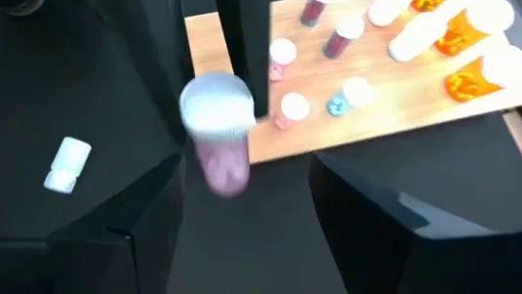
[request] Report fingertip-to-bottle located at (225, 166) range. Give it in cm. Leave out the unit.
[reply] 1.4
